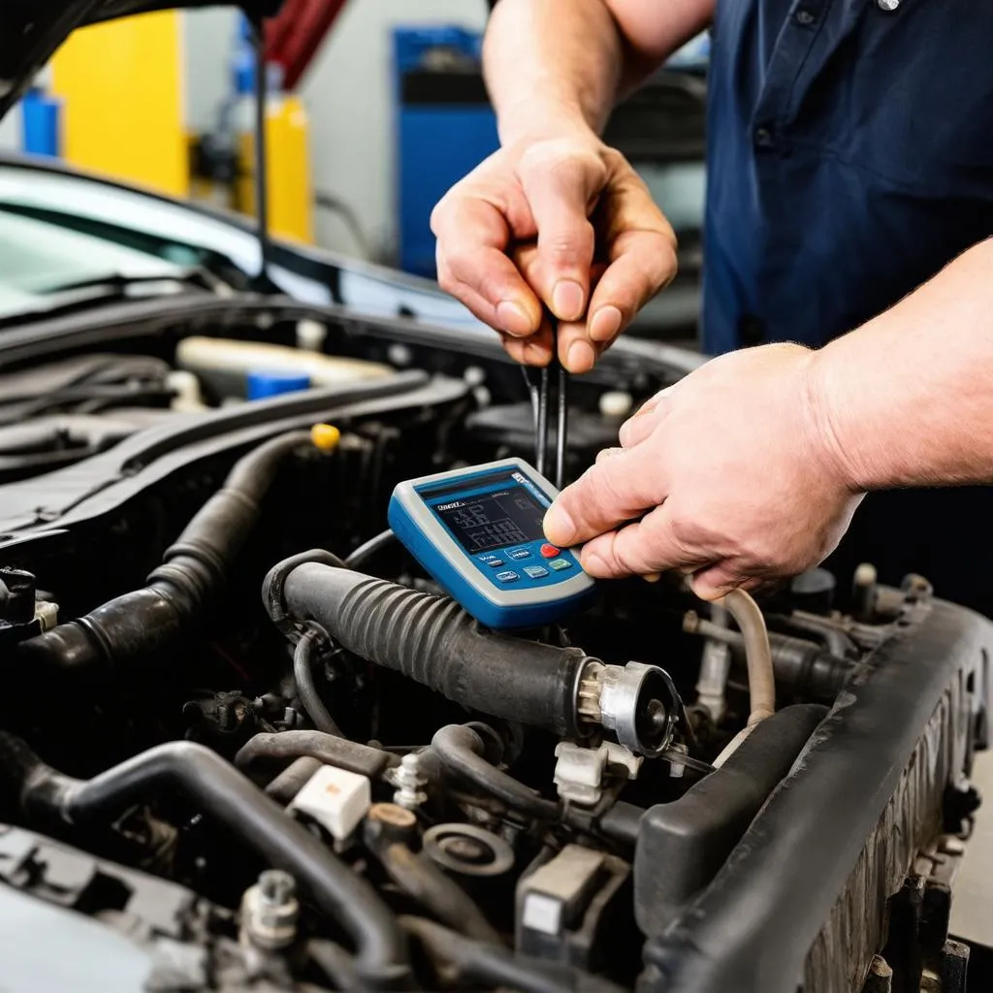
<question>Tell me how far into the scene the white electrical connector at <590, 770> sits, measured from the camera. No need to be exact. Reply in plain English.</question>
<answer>It's about 777mm away.</answer>
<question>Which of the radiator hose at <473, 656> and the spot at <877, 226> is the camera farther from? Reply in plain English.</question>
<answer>The spot at <877, 226>, by depth.</answer>
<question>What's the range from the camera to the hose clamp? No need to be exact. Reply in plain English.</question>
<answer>Looks like 783mm.</answer>
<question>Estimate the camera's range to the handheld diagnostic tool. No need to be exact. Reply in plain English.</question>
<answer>About 859mm from the camera.</answer>
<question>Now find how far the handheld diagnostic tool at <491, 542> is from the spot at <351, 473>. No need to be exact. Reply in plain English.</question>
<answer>About 267mm.</answer>
